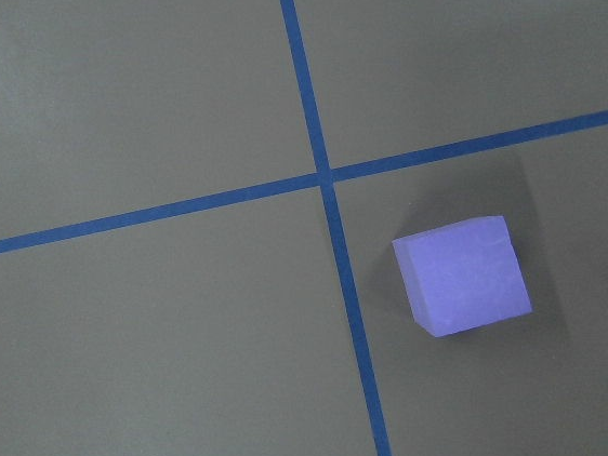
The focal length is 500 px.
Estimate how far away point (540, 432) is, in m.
0.351
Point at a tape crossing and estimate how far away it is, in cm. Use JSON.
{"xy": [325, 176], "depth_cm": 37.1}
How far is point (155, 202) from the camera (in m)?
0.381
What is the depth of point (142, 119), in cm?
38.4
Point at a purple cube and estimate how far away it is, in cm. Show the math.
Location: (464, 272)
Edges: (448, 224), (476, 327)
Apparent size = sqrt((476 - 448)**2 + (327 - 224)**2) = 107 px
True size ~ 6.3 cm
Depth = focal length * true size / apparent size = 500 * 6.3 / 107 = 29.4 cm
